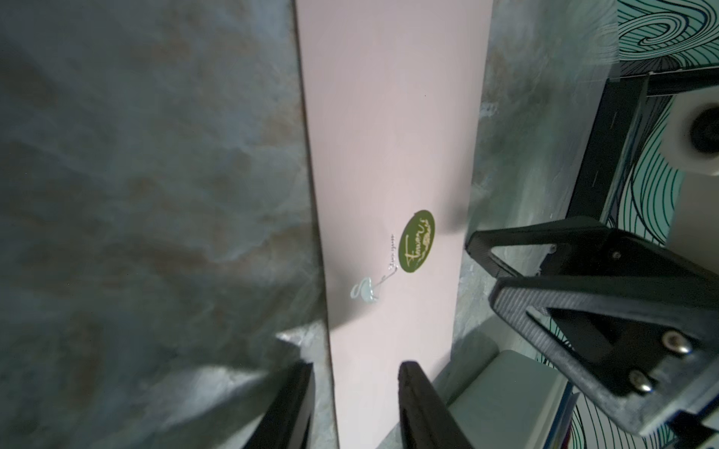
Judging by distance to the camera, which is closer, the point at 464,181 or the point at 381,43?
the point at 381,43

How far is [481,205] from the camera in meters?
0.18

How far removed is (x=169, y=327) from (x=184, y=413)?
27mm

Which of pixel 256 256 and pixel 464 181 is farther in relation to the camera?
pixel 464 181

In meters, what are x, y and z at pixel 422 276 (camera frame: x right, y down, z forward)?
(0.035, 0.028, 0.144)

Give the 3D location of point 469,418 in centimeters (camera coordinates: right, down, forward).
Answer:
(8.9, 14.8, 20.6)

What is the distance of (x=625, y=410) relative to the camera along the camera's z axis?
0.12m

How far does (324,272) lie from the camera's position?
3.69 inches

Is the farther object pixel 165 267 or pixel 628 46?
pixel 628 46

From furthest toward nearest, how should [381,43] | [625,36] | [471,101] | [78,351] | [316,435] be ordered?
[625,36] → [471,101] → [316,435] → [381,43] → [78,351]

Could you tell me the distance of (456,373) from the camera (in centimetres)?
22.4

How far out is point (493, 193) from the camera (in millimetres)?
189

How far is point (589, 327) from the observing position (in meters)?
0.14

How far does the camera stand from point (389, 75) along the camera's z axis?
9.3 cm

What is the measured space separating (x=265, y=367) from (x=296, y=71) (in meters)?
0.09

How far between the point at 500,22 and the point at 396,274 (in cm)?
13.9

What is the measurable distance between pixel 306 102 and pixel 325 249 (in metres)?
0.04

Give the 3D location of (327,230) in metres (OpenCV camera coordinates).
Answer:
(-0.011, 0.002, 0.090)

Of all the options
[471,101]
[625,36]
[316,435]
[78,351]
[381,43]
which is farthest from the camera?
[625,36]

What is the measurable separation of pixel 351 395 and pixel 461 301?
111 millimetres

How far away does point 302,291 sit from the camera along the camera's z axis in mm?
89

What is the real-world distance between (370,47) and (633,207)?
0.73m

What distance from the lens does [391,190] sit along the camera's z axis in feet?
0.36
